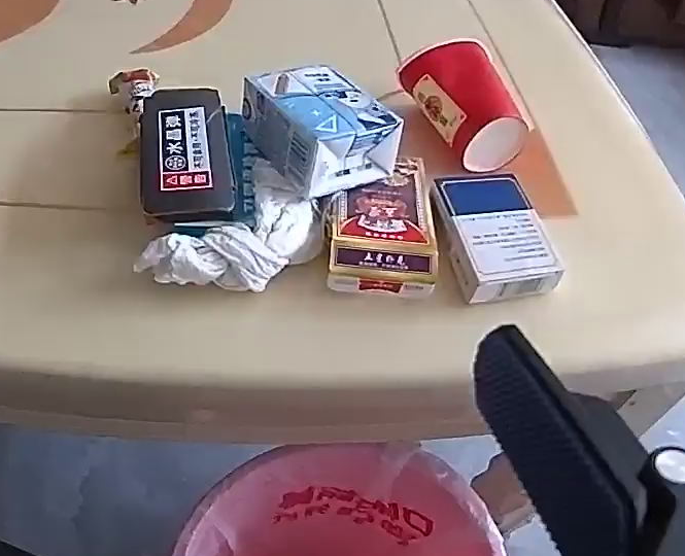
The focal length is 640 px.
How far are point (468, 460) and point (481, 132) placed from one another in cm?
52.8

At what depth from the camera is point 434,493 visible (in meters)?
0.507

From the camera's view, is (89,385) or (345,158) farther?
(345,158)

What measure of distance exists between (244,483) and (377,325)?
212 mm

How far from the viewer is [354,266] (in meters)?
0.342

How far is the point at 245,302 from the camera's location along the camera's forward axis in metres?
0.347

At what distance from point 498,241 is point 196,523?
0.295 m

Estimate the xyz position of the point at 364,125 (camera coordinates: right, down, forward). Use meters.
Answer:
(0.013, -0.085, 0.350)

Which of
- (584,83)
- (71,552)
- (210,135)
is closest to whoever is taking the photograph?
(210,135)

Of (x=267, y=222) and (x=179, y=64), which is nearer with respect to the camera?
(x=267, y=222)

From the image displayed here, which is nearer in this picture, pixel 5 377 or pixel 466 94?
pixel 5 377

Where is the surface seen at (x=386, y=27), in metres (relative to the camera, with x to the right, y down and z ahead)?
(0.046, -0.228, 0.552)

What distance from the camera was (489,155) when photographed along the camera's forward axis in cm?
42.4

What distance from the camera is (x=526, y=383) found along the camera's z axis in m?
0.099

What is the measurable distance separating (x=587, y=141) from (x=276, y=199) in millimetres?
277

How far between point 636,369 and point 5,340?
14.28 inches

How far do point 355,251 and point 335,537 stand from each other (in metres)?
0.397

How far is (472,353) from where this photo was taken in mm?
346

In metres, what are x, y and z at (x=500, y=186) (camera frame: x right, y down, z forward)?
(0.103, -0.055, 0.399)

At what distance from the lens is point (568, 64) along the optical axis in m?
0.554

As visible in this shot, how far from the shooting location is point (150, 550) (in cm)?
67.4

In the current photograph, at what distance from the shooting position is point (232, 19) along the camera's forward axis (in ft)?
1.743

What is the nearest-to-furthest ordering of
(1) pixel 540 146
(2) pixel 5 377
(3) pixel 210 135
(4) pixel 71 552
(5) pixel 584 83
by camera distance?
(2) pixel 5 377
(3) pixel 210 135
(1) pixel 540 146
(5) pixel 584 83
(4) pixel 71 552
